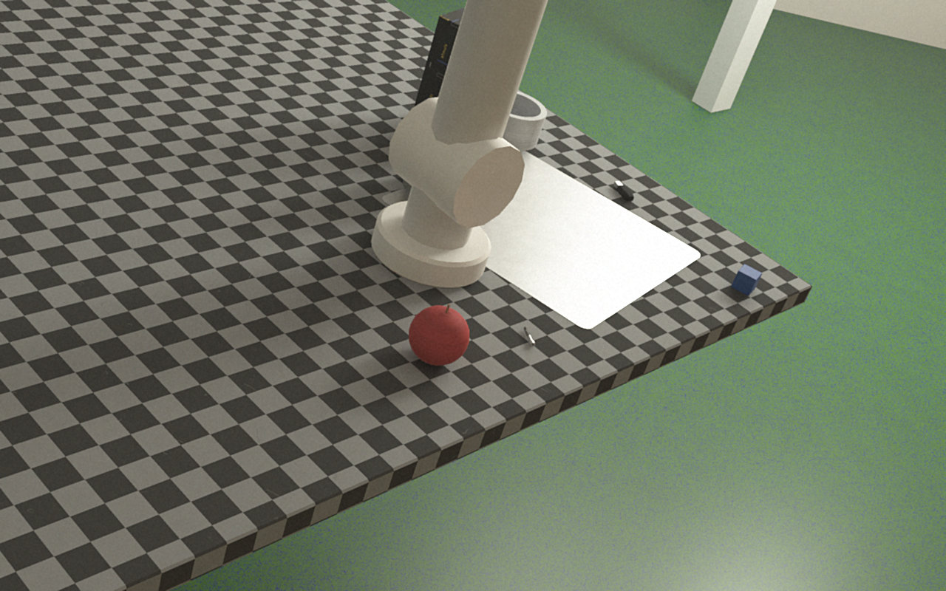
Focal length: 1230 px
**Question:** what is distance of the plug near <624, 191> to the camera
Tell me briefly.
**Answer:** 1.68 metres from the camera.

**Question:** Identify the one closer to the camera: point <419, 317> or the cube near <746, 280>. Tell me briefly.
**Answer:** Point <419, 317>, by the look of it.

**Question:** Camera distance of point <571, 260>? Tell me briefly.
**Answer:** Somewhere near 1.50 metres.

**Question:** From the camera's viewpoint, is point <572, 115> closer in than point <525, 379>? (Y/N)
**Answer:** N

